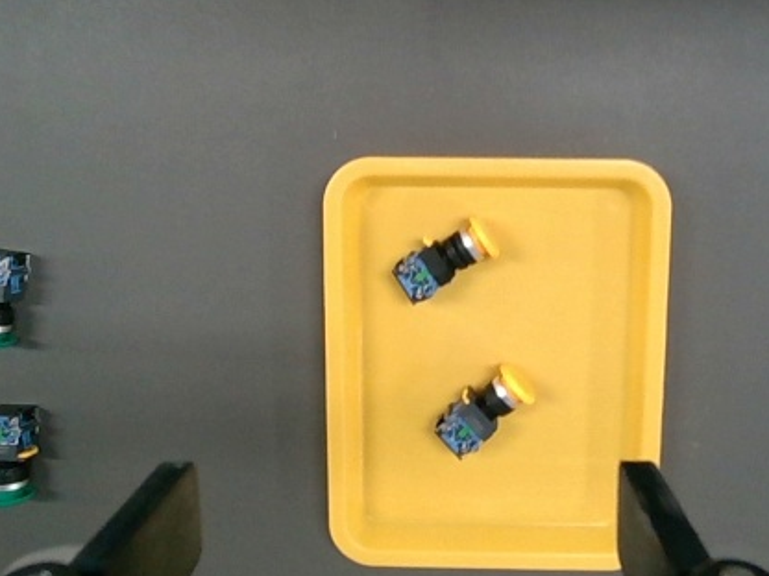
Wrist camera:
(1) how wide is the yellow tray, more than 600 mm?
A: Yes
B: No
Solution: B
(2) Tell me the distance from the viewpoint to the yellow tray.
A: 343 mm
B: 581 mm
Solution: B
